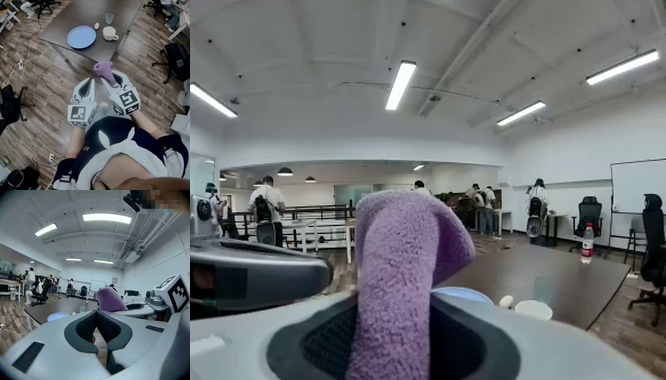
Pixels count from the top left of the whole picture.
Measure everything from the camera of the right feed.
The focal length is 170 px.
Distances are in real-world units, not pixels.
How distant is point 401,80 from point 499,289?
9.603 feet

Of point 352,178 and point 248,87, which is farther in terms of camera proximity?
point 352,178

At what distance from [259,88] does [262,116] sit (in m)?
0.930

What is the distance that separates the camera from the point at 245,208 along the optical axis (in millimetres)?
3532

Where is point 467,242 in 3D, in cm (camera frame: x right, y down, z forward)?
(2.6, 3.3, 10.9)

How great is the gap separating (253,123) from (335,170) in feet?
8.931

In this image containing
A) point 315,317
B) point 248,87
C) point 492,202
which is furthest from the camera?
point 492,202

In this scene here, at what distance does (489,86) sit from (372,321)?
4.750m

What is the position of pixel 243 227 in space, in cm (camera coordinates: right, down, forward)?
(-440.6, 83.3, 263.6)

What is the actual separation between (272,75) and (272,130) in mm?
1456

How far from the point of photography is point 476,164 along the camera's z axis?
5.733m

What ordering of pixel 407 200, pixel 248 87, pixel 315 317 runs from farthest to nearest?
pixel 248 87, pixel 407 200, pixel 315 317

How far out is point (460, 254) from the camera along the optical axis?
0.107m

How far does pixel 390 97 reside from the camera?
2.966 metres

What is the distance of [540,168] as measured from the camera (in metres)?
4.930

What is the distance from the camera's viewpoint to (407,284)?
78mm

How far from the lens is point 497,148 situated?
19.865ft

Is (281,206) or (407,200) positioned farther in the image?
(281,206)

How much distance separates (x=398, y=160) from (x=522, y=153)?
159.97 inches

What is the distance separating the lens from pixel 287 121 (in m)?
3.317

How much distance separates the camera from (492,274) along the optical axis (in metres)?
0.831

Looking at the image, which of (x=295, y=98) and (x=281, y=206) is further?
(x=295, y=98)

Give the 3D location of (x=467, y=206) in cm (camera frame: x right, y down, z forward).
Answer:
(60.5, 23.5, 263.0)
